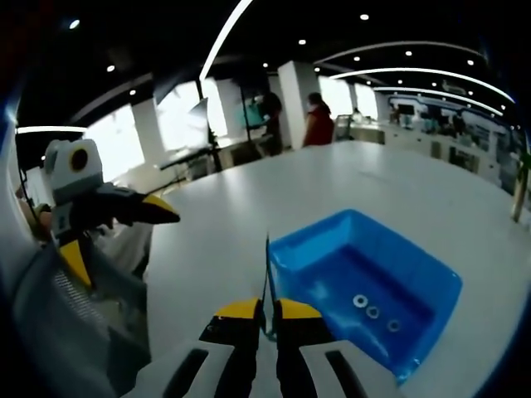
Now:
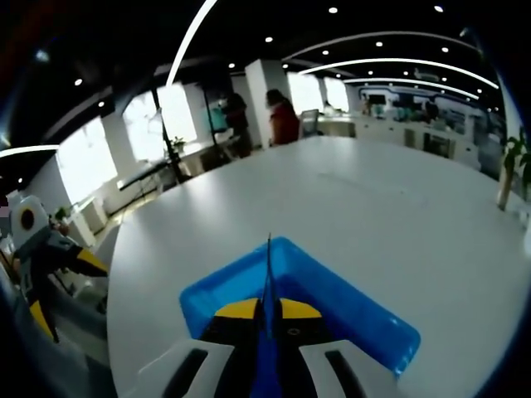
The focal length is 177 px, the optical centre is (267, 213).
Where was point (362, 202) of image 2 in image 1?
[399, 197]
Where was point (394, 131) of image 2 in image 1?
[422, 142]
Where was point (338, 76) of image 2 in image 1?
[368, 83]
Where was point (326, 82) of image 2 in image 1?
[356, 88]
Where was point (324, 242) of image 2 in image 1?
hidden
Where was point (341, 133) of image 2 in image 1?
[371, 140]
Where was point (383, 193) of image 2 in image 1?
[415, 193]
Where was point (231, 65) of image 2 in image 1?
[265, 65]
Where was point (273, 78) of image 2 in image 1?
[305, 80]
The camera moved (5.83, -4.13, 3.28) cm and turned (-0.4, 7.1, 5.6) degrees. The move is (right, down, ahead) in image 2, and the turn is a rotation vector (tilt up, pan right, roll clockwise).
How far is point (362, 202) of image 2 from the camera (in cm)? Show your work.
Match in image 1: (399, 197)
Lens distortion: too large to triangulate
Depth ≈ 30.6 cm
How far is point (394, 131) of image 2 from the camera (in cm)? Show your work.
Match in image 1: (422, 142)
Lens distortion: too large to triangulate
Depth ≈ 168.3 cm
